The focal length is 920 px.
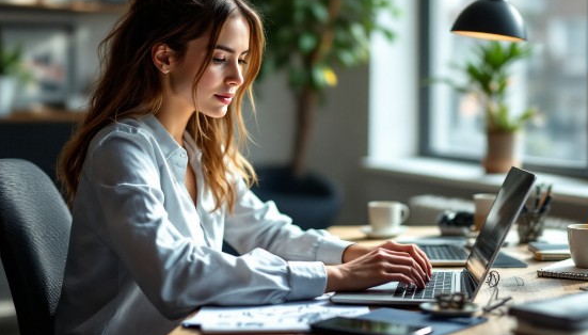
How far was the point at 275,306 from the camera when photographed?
1.50 metres

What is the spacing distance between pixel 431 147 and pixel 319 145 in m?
0.59

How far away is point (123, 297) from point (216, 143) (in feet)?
1.60

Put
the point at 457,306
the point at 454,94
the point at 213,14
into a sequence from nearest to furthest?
the point at 457,306, the point at 213,14, the point at 454,94

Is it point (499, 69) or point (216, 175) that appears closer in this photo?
point (216, 175)

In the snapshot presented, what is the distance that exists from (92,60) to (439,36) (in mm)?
1642

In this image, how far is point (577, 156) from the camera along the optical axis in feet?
11.5

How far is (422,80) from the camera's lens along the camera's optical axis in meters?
4.19

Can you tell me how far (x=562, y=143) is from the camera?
3564 millimetres

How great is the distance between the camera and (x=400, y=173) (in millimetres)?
3837

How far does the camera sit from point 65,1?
13.1 ft

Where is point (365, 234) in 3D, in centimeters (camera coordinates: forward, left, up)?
(232, -18, -17)

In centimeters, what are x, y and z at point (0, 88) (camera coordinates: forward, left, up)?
(393, 126, 34)

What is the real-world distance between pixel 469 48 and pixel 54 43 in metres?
1.91

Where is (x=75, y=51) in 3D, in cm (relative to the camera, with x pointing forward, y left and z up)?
(433, 103, 55)

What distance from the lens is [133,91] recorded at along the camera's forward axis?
1.83m

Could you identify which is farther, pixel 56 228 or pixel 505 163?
pixel 505 163

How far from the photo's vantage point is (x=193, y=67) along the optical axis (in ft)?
5.85

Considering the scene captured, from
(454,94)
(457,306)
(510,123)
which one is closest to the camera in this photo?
(457,306)

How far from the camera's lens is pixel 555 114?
3.60 meters

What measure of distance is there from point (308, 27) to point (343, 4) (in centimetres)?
19

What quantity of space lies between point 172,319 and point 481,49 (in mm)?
2203

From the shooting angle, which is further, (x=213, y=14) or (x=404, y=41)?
(x=404, y=41)
